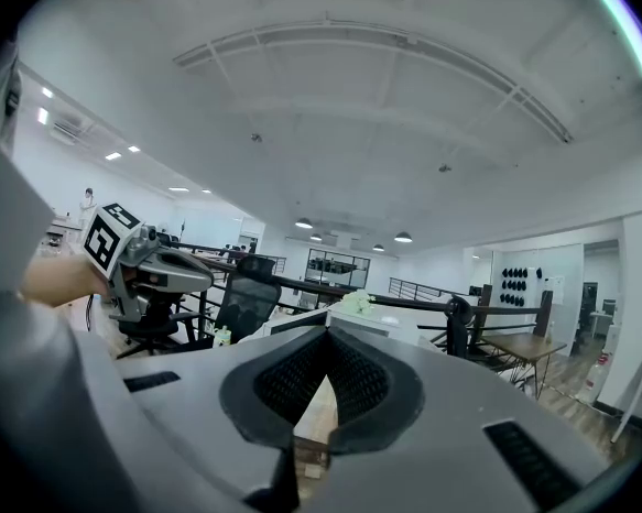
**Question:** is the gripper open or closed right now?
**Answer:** Slightly open

**Question:** I want to know how far point x=340, y=257 is from the camera. Report lengths in m. A rough figure will do. Use a full sentence.
**Answer:** The z-distance from the camera to point x=340, y=257 is 8.6 m.

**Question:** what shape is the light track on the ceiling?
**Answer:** It looks like a long curved arc.

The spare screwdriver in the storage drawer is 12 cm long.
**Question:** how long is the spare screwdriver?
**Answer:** The spare screwdriver is 12 cm long.

**Question:** Give me the direct distance from point x=340, y=257 to the spot seen at x=359, y=318. Report lengths in m. A rough figure will do. Use a full sentence.
**Answer:** Measured in 3D, the distance from point x=340, y=257 to the spot seen at x=359, y=318 is 7.9 m.

**Question:** Report the depth value at the spot seen at x=359, y=318. Report lengths in m. A rough figure will do. Use a full sentence.
**Answer:** Looking through the camera, the spot seen at x=359, y=318 is about 0.7 m away.

**Question:** Give me the depth of point x=257, y=323. Report lengths in m. A rough figure will do. Use a full sentence.
**Answer:** As far as I can tell, point x=257, y=323 is 1.1 m from the camera.

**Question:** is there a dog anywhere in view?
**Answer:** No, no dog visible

